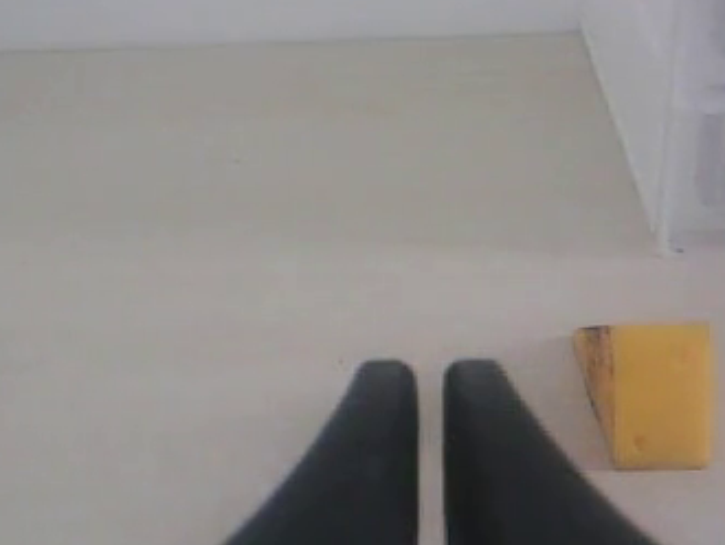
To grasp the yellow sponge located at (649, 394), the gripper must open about 4 centimetres.
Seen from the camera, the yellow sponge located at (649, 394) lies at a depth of 36 centimetres.
